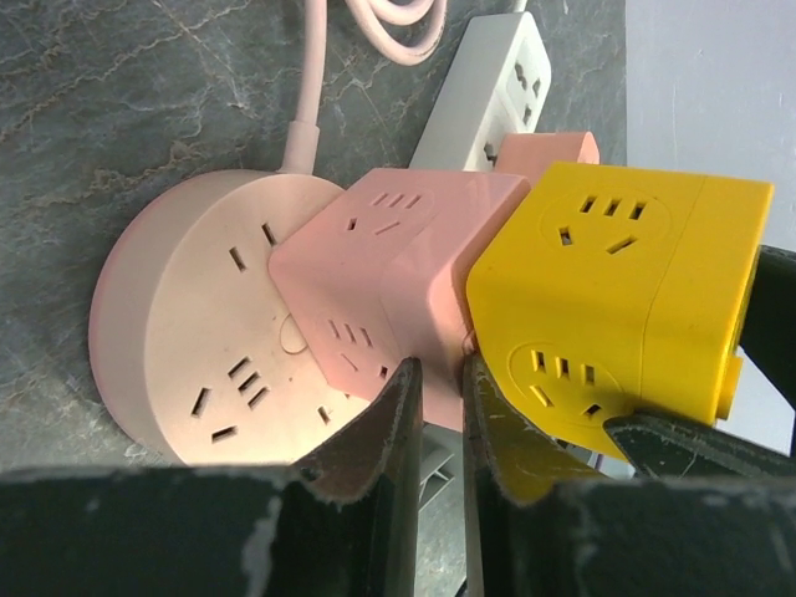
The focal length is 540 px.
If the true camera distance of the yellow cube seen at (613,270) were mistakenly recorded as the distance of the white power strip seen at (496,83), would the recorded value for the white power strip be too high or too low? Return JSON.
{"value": "too low"}
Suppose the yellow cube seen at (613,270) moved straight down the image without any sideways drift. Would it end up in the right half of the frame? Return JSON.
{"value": "yes"}
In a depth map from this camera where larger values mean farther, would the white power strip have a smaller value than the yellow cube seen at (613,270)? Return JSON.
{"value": "no"}
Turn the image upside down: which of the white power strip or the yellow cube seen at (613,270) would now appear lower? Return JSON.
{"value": "the white power strip"}
